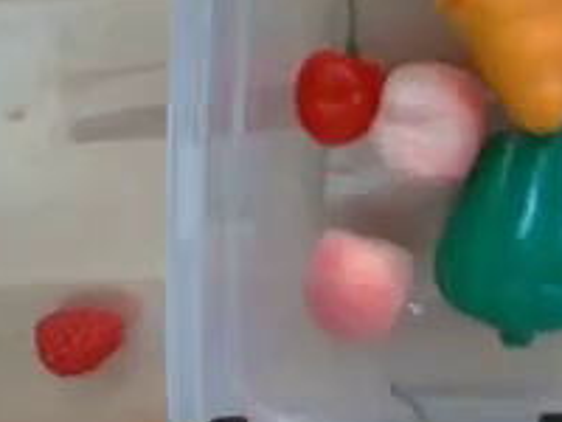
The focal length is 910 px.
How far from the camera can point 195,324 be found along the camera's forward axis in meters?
0.29

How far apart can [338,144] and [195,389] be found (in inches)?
4.09

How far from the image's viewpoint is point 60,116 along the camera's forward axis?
0.922ft

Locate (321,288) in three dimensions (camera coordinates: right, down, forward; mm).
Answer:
(12, 22, 252)

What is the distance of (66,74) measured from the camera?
277 millimetres

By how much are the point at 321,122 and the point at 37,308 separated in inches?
4.82

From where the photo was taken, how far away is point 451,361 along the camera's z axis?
0.28 metres

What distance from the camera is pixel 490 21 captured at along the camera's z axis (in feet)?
0.68

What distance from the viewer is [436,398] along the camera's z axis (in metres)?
0.28

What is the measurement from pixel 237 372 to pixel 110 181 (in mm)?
73

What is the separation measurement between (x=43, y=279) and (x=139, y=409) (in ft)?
0.18

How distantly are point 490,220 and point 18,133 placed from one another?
147mm

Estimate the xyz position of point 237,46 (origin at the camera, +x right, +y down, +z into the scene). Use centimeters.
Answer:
(-1.2, -4.6, 26.5)

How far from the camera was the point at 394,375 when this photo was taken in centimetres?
28.5

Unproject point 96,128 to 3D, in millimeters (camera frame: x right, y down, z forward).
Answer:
(-55, -24, 280)

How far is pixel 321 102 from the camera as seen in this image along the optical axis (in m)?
0.24

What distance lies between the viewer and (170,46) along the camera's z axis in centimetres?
26.8
